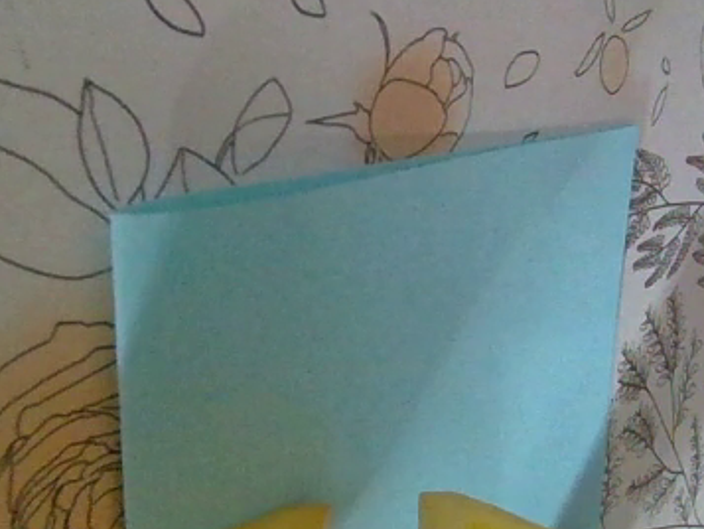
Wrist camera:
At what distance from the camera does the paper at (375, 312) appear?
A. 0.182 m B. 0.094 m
B
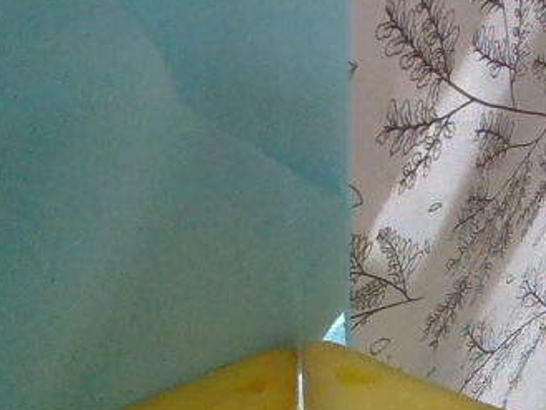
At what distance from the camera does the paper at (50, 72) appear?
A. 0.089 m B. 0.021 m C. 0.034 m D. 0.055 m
D
